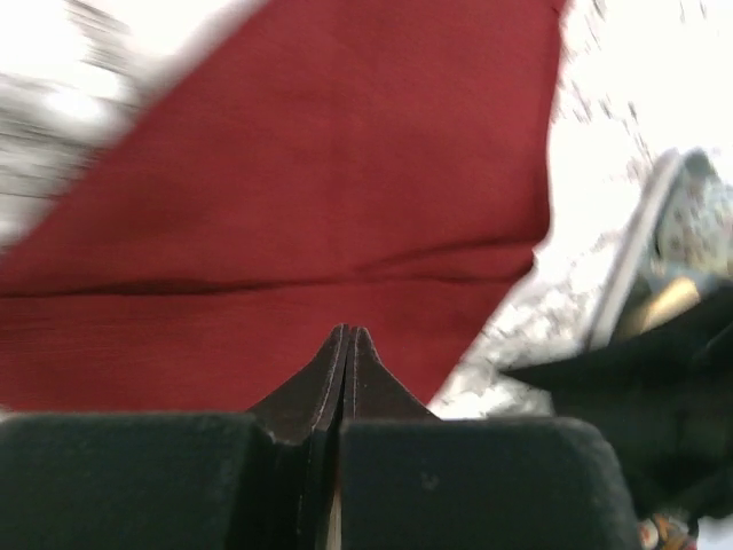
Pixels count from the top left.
Operator: Looking at this photo, would you say the spot at pixel (244, 309) is nearer to the camera than the spot at pixel (347, 397)?
Robot: No.
Operator: What's the z-distance of the spot at pixel (171, 359) from the camera?
Robot: 189mm.
Operator: Estimate how far from the lens the spot at pixel (103, 268) is.
Robot: 164mm.
Operator: In this photo, does the spot at pixel (186, 151) lie less than 300mm from the point the shot was taken from?
Robot: Yes.
Operator: What's the range from the camera to the spot at pixel (290, 76)?
Robot: 186mm.
Operator: The spot at pixel (63, 347) — depth?
Robot: 162mm.
Operator: What is the distance between the spot at pixel (347, 397) and the spot at pixel (186, 151), measured point to point?
Robot: 127mm.
